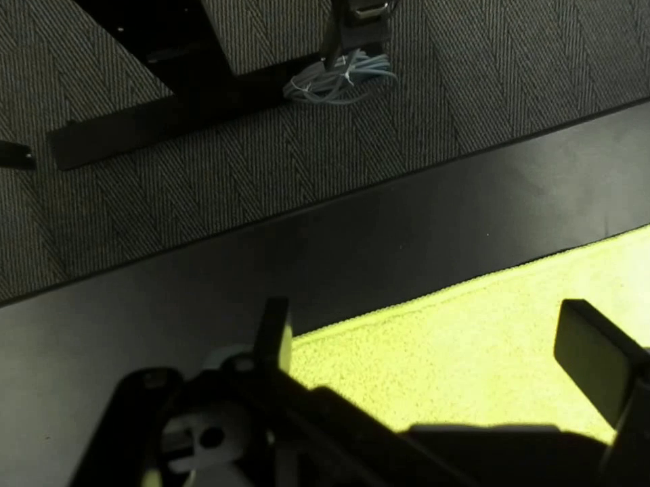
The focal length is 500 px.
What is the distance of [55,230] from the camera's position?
3.297ft

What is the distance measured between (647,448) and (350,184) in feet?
3.155

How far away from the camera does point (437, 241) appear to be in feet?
0.879

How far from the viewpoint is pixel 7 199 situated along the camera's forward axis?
99.4 centimetres

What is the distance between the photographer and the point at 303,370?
0.882 feet

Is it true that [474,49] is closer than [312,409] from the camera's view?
No

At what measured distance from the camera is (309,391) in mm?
98

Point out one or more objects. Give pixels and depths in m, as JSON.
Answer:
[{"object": "towel", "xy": [479, 358], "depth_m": 0.276}]

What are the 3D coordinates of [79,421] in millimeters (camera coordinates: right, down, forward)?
(-130, 94, 264)

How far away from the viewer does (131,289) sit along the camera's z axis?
0.847 ft

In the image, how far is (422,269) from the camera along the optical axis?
0.883 feet

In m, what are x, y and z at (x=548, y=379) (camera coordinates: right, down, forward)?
(0.128, 0.078, 0.282)

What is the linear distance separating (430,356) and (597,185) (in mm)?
131

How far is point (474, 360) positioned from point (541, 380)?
4.2 cm

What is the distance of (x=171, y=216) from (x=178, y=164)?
108 millimetres

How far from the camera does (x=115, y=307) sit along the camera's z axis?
0.848 ft

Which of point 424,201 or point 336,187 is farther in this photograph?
point 336,187

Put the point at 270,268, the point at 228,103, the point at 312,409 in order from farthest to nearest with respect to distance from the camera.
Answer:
the point at 228,103, the point at 270,268, the point at 312,409
